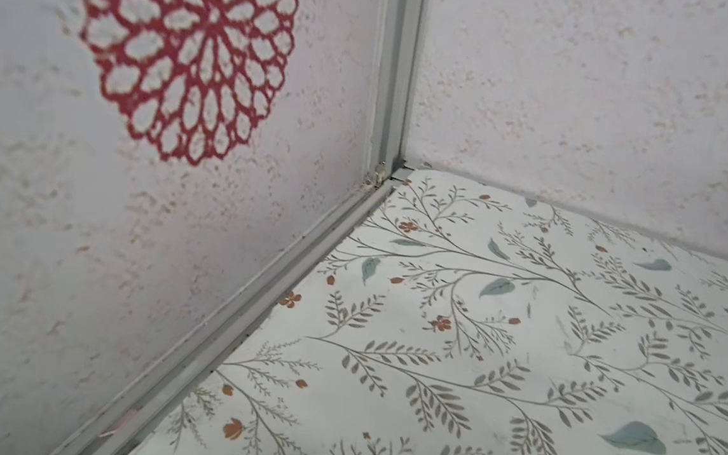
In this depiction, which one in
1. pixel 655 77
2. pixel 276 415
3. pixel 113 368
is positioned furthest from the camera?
pixel 655 77

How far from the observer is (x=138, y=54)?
225 mm

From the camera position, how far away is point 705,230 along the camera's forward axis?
0.418 metres

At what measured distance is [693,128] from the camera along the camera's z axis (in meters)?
0.398

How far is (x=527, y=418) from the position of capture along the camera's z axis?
249mm

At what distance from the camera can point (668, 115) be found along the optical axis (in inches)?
15.86

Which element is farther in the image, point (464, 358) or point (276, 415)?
point (464, 358)

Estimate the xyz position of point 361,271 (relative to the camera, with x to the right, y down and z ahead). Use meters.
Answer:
(-0.005, 0.033, 0.338)

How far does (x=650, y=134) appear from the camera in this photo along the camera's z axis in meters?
0.414

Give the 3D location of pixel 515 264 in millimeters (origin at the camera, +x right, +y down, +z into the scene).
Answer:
(118, 30, 359)

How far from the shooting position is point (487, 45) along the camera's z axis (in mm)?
446

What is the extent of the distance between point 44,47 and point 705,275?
46.0cm

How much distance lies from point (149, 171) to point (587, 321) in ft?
1.009

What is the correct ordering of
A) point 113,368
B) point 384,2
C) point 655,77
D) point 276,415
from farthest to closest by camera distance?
point 384,2 > point 655,77 > point 113,368 > point 276,415

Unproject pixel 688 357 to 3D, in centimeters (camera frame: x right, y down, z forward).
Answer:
(20.4, 8.0, 29.9)

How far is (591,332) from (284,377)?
0.210 m

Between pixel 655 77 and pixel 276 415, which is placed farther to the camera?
pixel 655 77

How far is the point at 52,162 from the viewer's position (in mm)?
198

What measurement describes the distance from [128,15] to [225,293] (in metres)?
0.210

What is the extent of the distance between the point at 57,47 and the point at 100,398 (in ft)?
0.685

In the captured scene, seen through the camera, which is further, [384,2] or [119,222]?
[384,2]

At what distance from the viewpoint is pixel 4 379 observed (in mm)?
204

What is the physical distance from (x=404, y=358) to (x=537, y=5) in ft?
1.048
